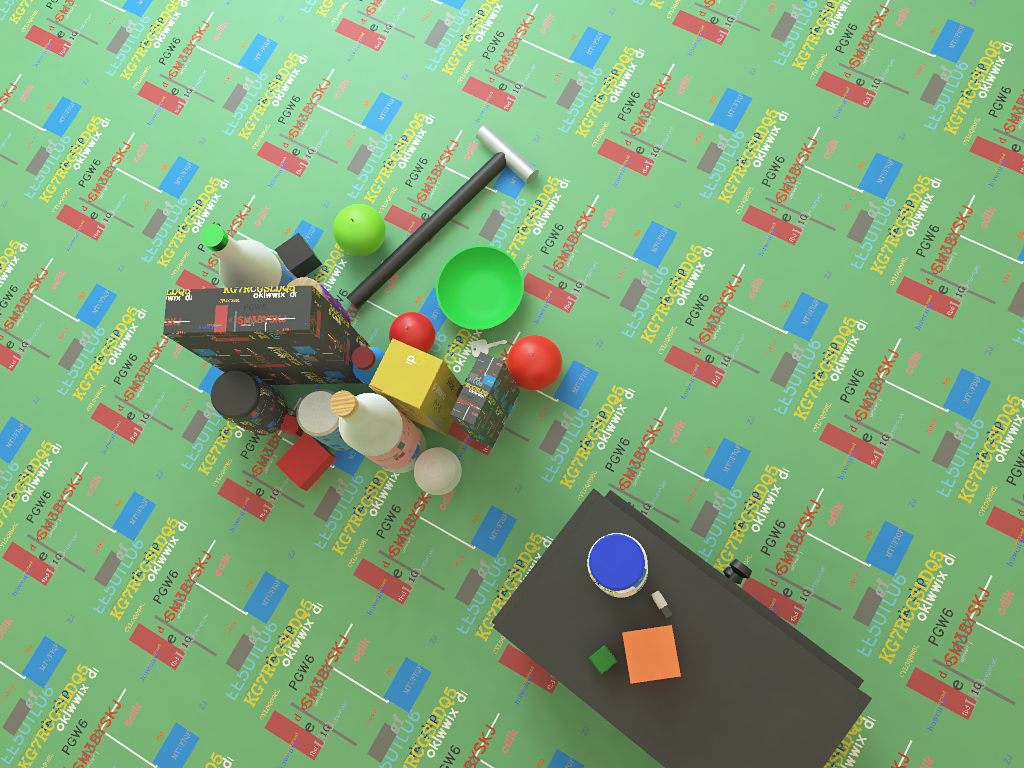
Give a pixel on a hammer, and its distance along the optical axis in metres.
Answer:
(448, 210), 1.617 metres

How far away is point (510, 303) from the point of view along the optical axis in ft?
5.195

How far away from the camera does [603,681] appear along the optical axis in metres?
1.200

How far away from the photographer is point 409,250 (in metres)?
1.611

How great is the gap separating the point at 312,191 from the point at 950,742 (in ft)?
3.902

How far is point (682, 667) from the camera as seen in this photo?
1193 millimetres

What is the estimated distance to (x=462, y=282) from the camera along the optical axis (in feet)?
5.279

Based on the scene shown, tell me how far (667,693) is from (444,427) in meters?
0.517

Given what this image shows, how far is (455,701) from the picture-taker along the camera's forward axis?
1.475 m

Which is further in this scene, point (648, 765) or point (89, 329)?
point (89, 329)

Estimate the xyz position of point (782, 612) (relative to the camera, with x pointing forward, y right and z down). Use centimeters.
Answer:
(144.8, 36.1, 30.5)

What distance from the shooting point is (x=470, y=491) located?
1.540 m

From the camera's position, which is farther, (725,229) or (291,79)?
(291,79)

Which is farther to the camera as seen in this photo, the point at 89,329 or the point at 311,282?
the point at 89,329

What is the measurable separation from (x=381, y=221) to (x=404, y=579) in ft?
1.714

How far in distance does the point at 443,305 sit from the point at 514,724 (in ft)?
1.950

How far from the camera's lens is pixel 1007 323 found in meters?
1.498

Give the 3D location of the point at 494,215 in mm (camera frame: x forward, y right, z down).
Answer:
(1632, -26, -254)
